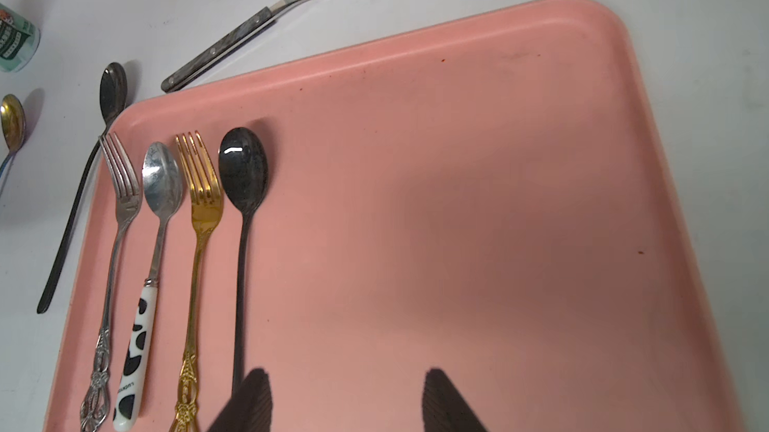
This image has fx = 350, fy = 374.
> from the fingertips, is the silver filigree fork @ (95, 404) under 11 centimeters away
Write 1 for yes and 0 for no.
0
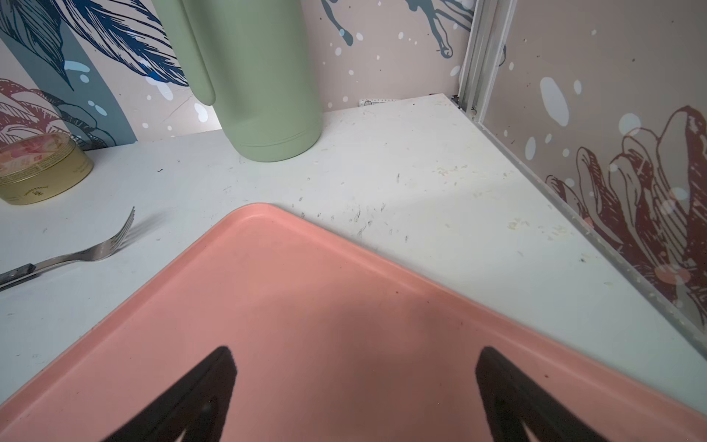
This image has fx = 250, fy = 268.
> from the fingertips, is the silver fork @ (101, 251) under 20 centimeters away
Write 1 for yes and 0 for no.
0
